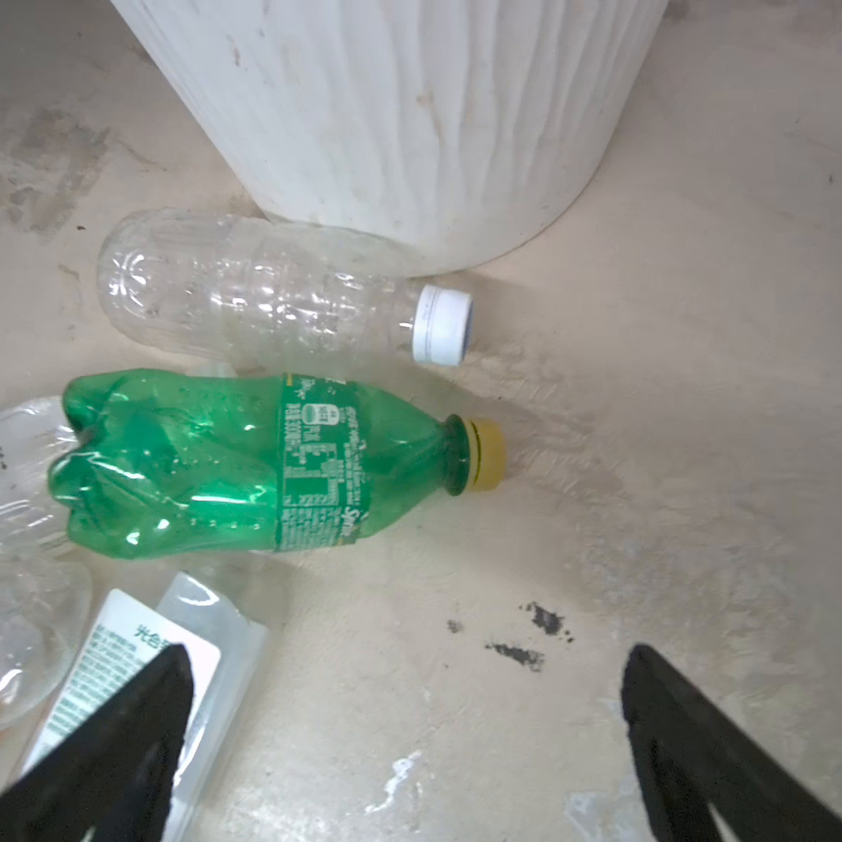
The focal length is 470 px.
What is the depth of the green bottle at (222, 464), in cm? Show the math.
Actual size: about 15.8 cm
Endpoints: (53, 464), (504, 464)
Size in pixels = 504 - 53 = 451 px
Distance from the camera = focal length * actual size / size in pixels = 470 * 15.8 / 451 = 16.5 cm
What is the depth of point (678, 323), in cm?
22.7
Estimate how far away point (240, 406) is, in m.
0.18
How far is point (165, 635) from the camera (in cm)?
17.7
